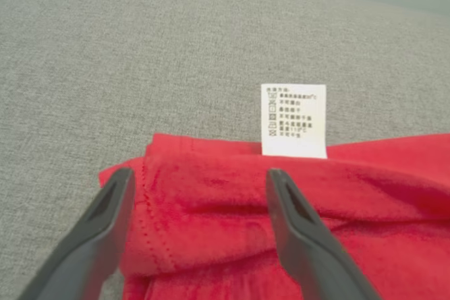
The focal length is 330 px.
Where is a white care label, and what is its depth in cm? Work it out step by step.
Position in the image: (293, 120)
Edges: (293, 84), (293, 156)
Apparent span = 156 − 84 = 72 px
Actual span ≈ 2.9 cm
Distance from the camera = focal length × actual span / apparent span = 330 × 2.9 / 72 = 13.3 cm
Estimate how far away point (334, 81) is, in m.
0.22
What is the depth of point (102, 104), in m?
0.18
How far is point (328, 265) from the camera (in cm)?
7.2
